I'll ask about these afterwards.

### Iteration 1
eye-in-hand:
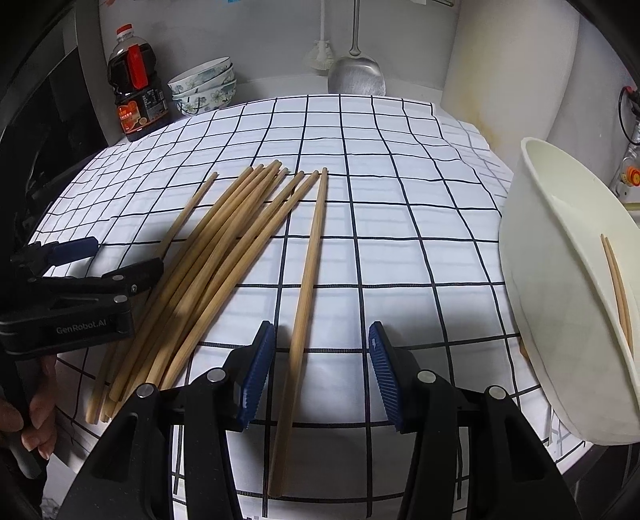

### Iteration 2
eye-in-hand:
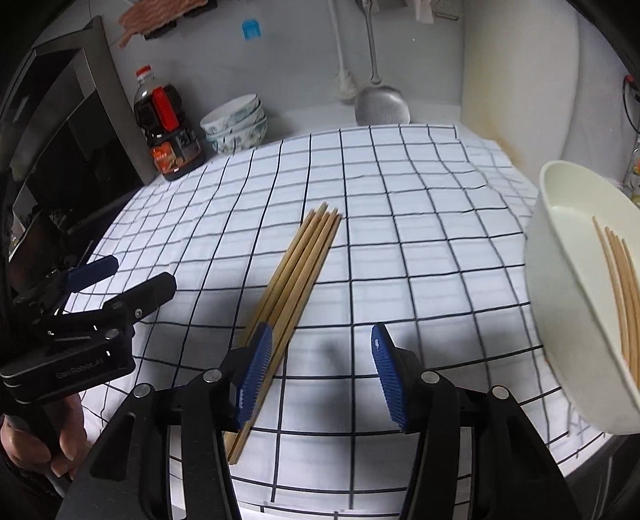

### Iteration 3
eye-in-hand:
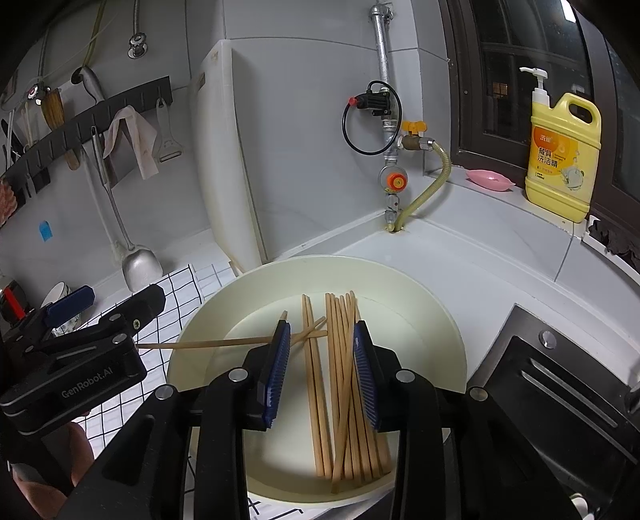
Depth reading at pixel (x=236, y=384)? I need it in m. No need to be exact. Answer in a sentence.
I'd estimate 0.07 meters.

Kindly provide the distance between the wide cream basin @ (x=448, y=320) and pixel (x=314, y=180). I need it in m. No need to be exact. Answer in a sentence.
My estimate is 0.30 meters.

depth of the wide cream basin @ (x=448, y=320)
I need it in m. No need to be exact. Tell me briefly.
About 0.22 meters from the camera.

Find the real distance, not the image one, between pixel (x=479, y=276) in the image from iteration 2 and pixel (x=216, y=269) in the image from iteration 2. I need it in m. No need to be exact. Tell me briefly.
Straight line: 0.25 meters.

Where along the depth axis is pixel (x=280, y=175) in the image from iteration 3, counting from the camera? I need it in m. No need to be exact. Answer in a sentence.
The depth is 0.35 meters.

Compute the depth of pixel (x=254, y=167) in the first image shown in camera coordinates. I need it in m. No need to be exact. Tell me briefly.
Looks like 0.22 meters.

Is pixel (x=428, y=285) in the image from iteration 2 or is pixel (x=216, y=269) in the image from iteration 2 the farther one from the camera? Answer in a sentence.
Pixel (x=216, y=269) in the image from iteration 2 is further away.

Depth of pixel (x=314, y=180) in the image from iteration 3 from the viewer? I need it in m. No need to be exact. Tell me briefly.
Maybe 0.40 meters.

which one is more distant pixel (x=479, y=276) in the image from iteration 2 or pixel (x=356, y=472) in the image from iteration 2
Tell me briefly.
Pixel (x=479, y=276) in the image from iteration 2, by depth.

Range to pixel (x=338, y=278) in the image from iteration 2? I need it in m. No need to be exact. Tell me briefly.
0.20 meters from the camera.

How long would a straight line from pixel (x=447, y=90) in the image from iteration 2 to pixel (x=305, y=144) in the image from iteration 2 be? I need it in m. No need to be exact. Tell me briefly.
Around 0.34 meters.

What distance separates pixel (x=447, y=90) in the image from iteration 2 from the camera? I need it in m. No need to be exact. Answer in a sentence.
It's roughly 0.36 meters from the lens.

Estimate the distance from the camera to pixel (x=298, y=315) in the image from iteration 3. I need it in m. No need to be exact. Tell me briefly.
Depth: 0.33 meters.

